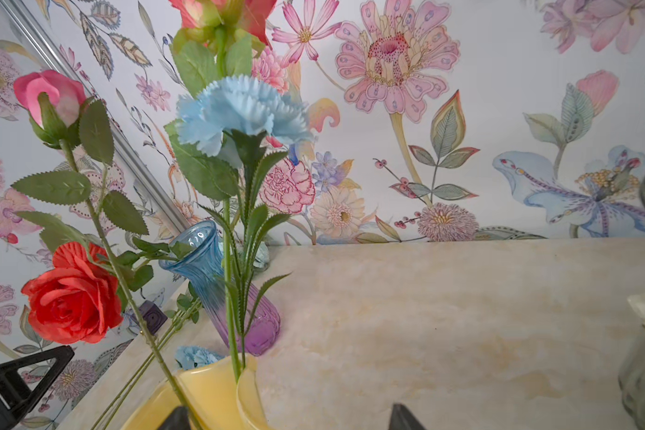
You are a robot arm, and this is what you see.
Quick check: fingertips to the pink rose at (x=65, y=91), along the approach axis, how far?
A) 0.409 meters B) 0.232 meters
B)
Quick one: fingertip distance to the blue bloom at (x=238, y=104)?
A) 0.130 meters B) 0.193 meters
A)
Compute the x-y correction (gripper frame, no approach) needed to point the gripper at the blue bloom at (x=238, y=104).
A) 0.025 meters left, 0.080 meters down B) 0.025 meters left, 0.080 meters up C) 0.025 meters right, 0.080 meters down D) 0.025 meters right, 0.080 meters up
B)
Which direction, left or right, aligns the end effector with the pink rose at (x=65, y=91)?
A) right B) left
B)
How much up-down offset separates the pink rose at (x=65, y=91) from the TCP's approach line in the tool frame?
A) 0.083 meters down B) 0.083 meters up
B)
